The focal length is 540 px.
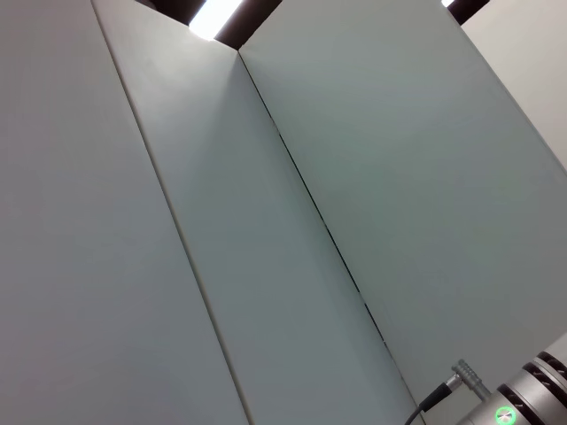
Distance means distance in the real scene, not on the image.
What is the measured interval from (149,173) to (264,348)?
28.3 centimetres

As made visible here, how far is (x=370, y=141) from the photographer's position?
3.300ft

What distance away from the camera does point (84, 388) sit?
50.7cm

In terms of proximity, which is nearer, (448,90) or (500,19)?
(448,90)

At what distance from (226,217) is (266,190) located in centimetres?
16.3

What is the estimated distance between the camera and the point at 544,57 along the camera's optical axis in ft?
9.665

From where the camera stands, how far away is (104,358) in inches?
21.07

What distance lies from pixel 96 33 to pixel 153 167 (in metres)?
0.263

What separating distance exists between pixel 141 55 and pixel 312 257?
1.480 feet

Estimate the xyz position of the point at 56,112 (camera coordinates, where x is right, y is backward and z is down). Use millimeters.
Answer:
(-276, -680, -129)

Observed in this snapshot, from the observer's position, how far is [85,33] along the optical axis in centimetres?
83.2

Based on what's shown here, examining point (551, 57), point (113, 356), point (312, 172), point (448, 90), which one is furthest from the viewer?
point (551, 57)

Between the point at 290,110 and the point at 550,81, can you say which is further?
the point at 550,81

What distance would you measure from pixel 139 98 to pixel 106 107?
83mm

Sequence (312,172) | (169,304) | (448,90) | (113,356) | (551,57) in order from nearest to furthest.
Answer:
1. (113,356)
2. (169,304)
3. (448,90)
4. (312,172)
5. (551,57)

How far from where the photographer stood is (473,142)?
2.886ft

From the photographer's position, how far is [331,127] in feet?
3.500

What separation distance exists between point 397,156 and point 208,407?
569 mm

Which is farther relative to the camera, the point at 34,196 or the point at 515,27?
the point at 515,27

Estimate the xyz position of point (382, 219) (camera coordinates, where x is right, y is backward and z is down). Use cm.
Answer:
(19.0, -97.9, 0.8)

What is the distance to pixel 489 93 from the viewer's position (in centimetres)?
86.9

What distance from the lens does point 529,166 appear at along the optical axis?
0.821m

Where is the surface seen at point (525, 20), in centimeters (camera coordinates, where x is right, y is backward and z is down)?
(139.3, -305.7, -109.2)
